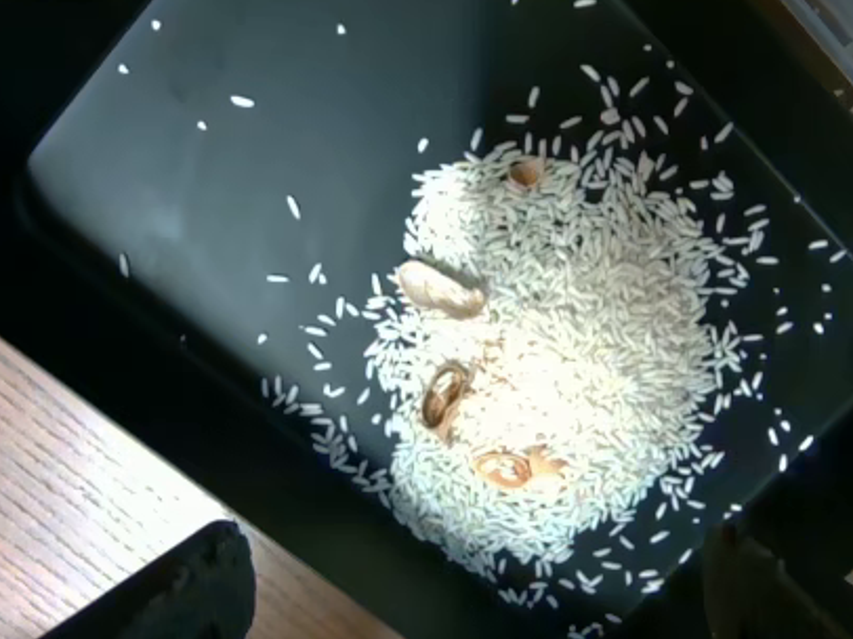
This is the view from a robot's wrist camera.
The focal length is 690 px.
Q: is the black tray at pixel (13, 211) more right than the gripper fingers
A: No
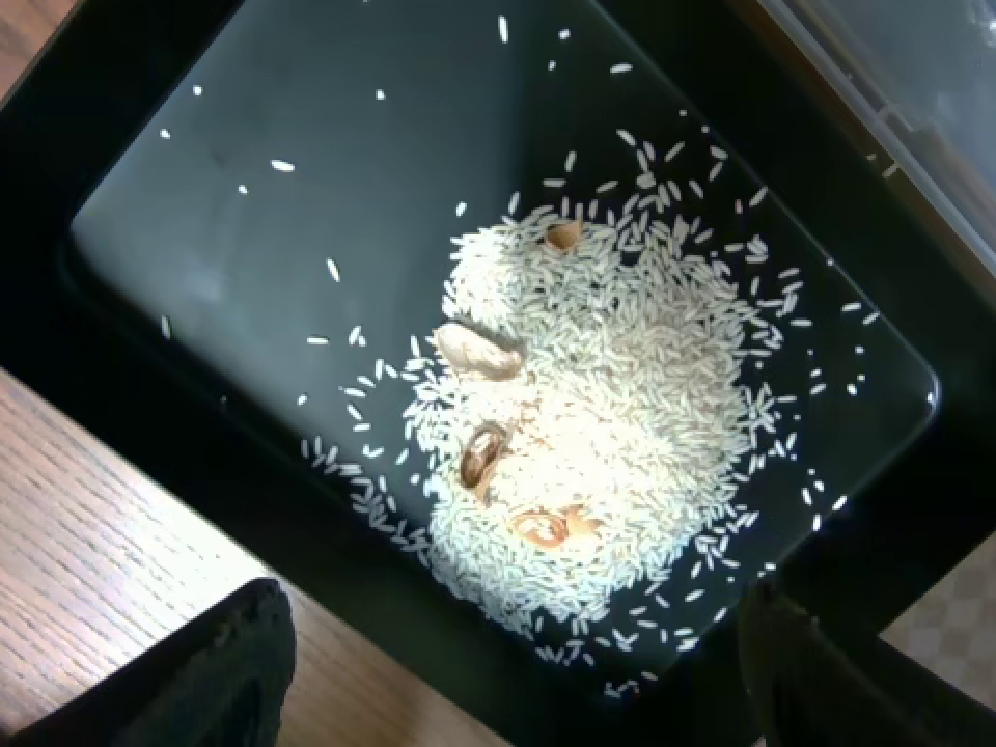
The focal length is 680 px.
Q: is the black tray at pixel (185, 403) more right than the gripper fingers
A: No
